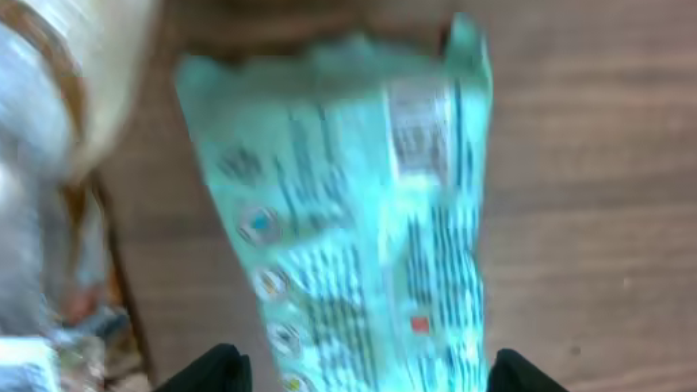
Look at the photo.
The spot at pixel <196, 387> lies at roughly 7 centimetres from the camera.
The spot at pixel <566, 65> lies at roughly 12 centimetres from the camera.
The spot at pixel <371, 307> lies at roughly 12 centimetres from the camera.
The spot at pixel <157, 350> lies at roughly 17 centimetres from the camera.
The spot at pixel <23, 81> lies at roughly 11 centimetres from the camera.
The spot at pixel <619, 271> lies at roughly 16 centimetres from the camera.
